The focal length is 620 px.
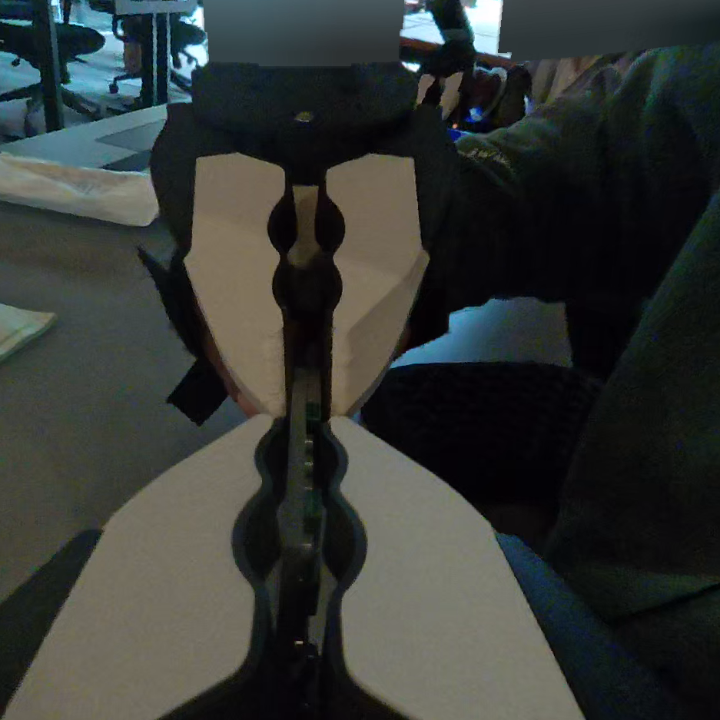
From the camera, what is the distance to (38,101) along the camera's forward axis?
12.082 feet

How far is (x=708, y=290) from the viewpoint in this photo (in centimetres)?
26.0

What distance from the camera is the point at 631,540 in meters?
0.233

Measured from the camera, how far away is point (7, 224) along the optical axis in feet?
1.826

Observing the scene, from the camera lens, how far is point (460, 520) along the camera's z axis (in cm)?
9.6

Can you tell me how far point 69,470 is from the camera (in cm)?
29.7

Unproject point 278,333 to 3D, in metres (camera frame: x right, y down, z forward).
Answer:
(-0.020, -0.004, 0.149)

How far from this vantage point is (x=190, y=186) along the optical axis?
0.184 meters

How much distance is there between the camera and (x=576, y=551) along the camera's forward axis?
263mm

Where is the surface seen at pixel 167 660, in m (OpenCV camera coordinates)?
(-0.023, 0.036, 0.066)

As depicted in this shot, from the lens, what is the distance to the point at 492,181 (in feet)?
1.214

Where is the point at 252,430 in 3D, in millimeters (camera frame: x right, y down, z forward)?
(-22, 15, 118)
